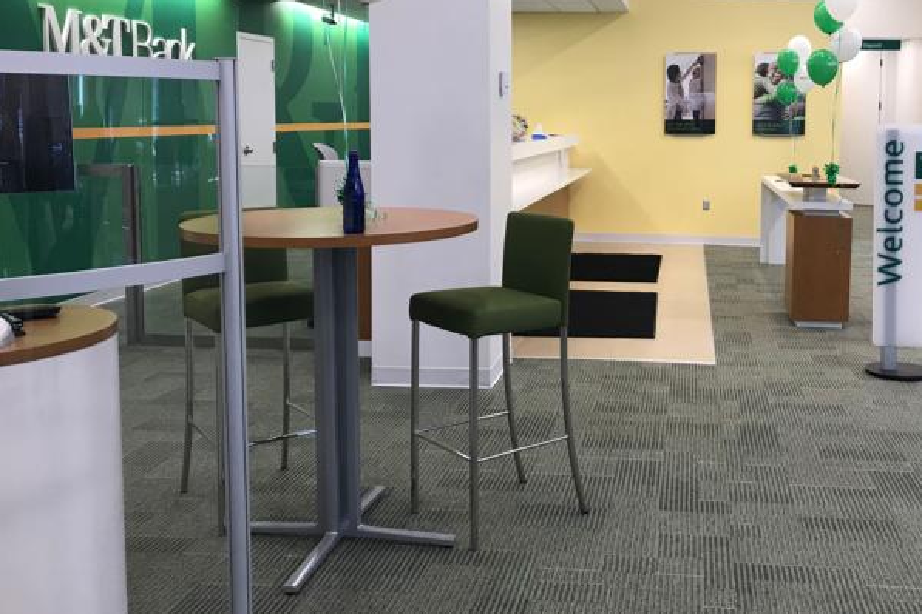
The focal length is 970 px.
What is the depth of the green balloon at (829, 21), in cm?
759.2
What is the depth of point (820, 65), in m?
7.555
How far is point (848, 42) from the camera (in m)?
7.516
